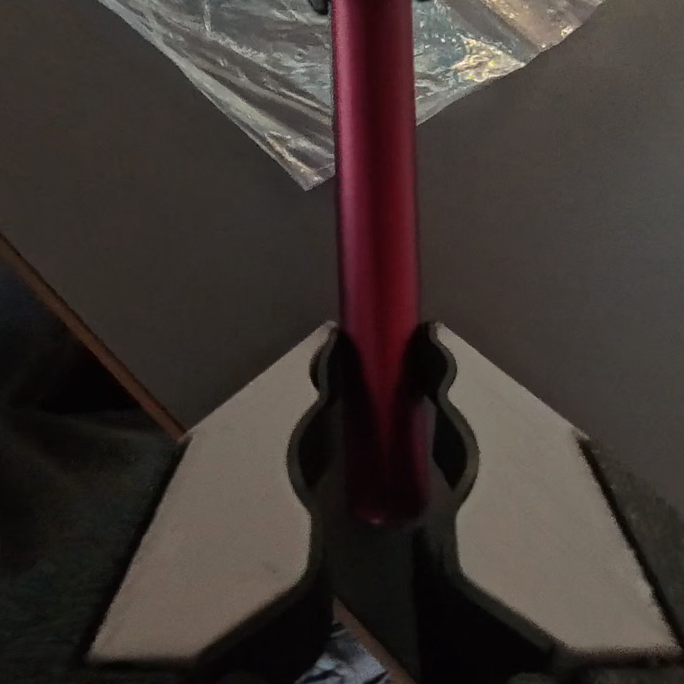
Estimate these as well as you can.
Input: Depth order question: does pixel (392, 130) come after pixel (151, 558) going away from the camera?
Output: yes
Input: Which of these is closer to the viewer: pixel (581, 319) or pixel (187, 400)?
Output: pixel (187, 400)
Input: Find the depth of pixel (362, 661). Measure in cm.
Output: 30.8
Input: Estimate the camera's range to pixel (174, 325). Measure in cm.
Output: 15.2
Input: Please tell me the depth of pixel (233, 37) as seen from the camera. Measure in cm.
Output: 19.8
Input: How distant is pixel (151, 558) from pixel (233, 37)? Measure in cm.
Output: 17.8
